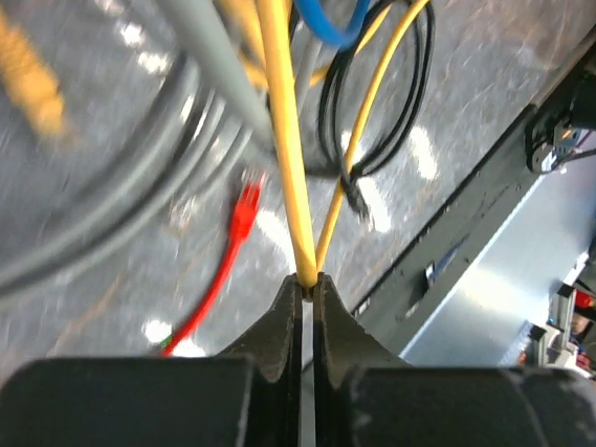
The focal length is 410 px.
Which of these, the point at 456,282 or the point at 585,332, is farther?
the point at 585,332

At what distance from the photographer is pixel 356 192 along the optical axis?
0.303m

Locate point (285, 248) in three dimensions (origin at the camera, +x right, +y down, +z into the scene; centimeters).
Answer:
(-0.8, 1.7, 27.9)

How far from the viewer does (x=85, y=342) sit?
212mm

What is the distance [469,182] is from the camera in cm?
41.1

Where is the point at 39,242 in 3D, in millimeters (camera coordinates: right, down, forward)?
(-113, 8, 182)

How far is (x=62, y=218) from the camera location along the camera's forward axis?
184 mm

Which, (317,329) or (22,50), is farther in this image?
(22,50)

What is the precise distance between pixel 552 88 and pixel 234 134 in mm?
417

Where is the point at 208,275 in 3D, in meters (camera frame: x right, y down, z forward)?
(-0.053, 0.031, 0.246)

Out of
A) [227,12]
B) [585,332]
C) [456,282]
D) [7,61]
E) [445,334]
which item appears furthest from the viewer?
[585,332]

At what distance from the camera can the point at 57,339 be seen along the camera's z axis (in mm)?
202

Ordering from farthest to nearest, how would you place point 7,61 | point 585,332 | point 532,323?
point 585,332, point 532,323, point 7,61

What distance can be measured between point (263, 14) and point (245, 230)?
0.163 meters

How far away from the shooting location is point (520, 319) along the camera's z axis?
0.698 metres

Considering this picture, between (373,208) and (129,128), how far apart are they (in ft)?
0.644

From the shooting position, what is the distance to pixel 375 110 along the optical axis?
287 millimetres

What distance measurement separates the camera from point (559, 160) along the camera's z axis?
50.0cm

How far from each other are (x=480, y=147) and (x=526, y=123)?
90 millimetres

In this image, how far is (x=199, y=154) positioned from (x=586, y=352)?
21.040ft

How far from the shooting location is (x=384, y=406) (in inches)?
1.24

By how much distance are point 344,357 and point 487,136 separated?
0.390 metres

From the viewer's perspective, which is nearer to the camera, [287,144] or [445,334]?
[287,144]
